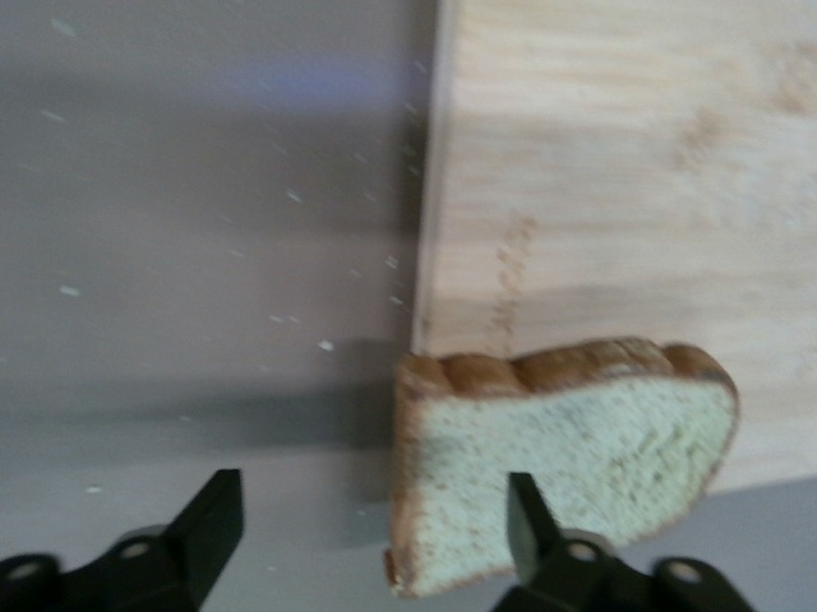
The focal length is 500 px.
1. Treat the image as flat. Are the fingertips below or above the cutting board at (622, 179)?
below
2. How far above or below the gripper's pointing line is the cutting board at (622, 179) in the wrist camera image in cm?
10.0 cm up
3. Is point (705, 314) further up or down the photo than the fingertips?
up
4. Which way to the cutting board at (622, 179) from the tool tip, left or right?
right
